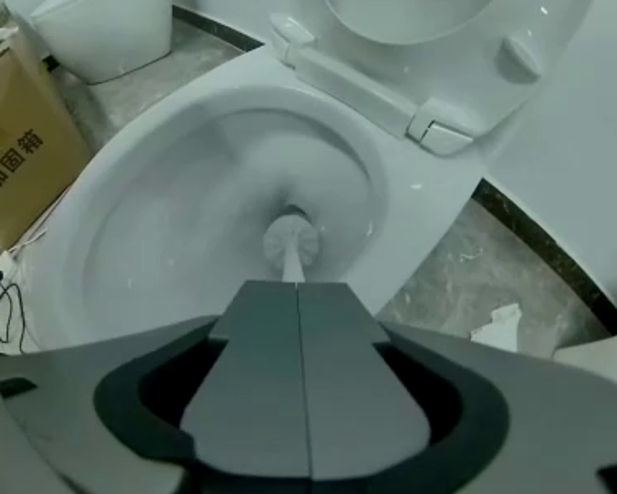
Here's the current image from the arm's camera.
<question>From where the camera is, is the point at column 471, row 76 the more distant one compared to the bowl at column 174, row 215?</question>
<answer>No</answer>
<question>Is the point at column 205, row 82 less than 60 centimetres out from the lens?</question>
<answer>Yes</answer>
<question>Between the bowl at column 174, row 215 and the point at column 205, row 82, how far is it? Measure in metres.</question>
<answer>Around 0.189 metres, point to point.</answer>
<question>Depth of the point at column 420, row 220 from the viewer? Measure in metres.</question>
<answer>0.227 metres or so.</answer>
